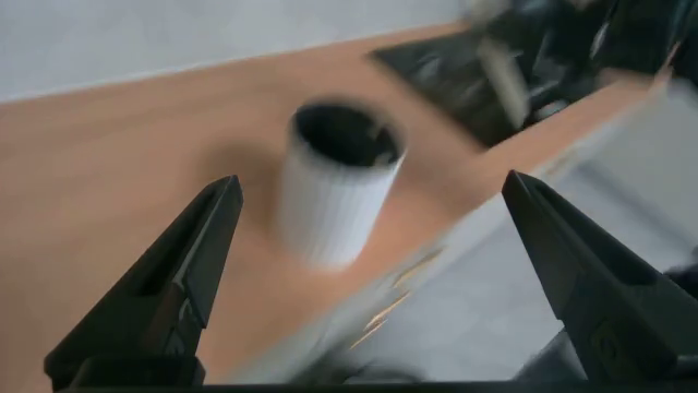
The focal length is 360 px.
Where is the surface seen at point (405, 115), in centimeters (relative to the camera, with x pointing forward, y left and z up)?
(69.2, -11.2, 17.0)

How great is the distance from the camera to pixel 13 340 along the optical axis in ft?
1.261

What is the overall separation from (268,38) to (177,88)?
0.266 meters

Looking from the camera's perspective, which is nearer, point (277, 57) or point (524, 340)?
point (277, 57)

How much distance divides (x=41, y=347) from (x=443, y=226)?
1.706ft

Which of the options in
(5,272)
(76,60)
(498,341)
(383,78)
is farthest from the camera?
(498,341)

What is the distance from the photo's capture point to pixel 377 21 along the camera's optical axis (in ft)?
3.450

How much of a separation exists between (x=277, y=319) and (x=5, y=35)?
0.591m

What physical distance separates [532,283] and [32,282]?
5.924 ft

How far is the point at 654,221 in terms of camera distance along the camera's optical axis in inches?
71.59

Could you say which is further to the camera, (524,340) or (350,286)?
(524,340)

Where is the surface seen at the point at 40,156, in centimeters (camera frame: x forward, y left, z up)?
(53.2, 46.9, 7.0)

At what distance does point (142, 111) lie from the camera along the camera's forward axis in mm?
646

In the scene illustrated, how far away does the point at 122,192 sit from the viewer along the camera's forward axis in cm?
53.1

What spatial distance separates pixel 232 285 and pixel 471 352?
121.2 cm

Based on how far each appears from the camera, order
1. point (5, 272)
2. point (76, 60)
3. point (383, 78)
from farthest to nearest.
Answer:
point (383, 78) → point (76, 60) → point (5, 272)

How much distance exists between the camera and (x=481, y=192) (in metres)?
0.572

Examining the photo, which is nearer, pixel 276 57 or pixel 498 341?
pixel 276 57

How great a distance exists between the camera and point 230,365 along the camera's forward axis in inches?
16.76

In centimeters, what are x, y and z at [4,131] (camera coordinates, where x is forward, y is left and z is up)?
(54.4, 53.6, 11.0)

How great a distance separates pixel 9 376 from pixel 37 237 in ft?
0.566

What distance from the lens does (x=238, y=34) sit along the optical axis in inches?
30.97

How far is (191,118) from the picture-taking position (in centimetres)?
66.7
